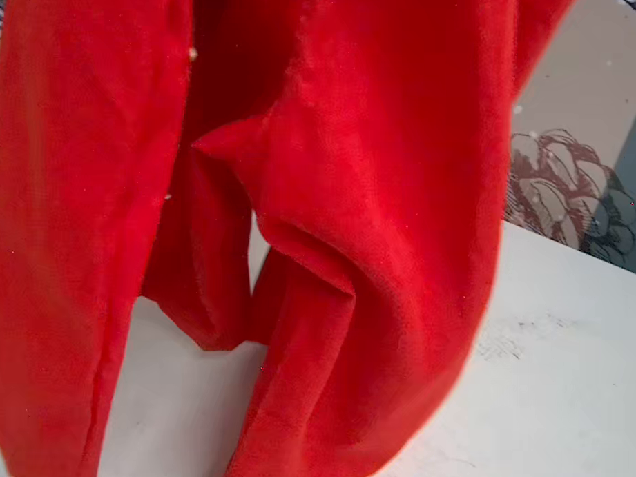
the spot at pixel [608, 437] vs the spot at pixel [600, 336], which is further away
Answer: the spot at pixel [600, 336]
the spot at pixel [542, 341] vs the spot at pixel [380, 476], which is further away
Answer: the spot at pixel [542, 341]
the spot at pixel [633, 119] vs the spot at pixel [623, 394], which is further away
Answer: the spot at pixel [633, 119]
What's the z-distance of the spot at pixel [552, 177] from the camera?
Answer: 0.663 meters
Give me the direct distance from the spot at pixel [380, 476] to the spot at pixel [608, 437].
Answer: 0.178 meters
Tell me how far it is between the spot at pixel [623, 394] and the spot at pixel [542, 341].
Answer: 0.069 meters
